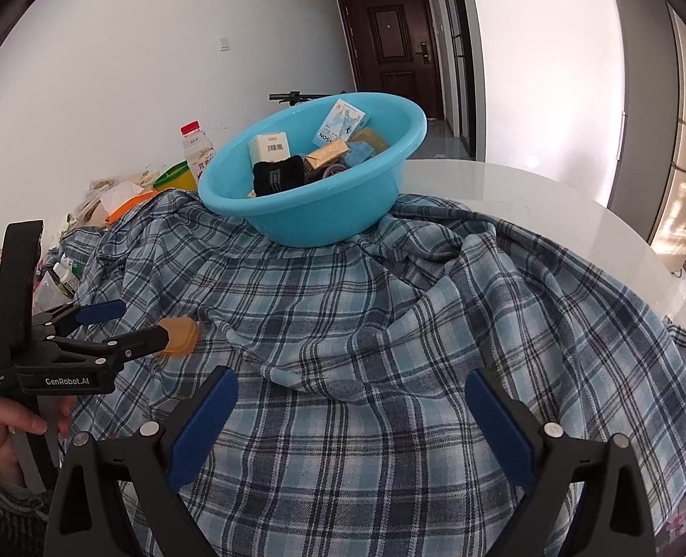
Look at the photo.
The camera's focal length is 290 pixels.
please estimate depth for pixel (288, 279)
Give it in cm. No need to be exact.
33 centimetres
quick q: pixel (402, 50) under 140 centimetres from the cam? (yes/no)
No
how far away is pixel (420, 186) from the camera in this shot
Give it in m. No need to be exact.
0.45 metres
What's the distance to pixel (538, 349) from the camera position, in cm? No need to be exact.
19 centimetres
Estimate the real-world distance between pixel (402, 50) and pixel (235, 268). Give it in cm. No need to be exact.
415 centimetres
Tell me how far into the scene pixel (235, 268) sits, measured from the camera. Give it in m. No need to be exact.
0.37 metres
